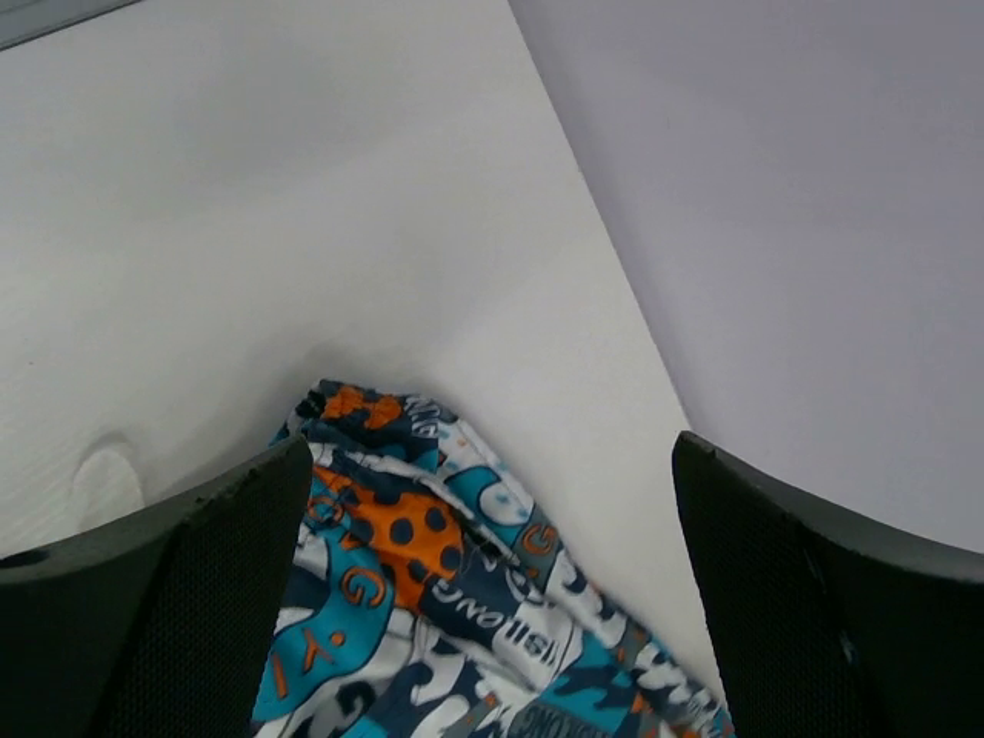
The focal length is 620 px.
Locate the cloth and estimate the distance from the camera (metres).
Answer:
<446, 585>, 0.287 meters
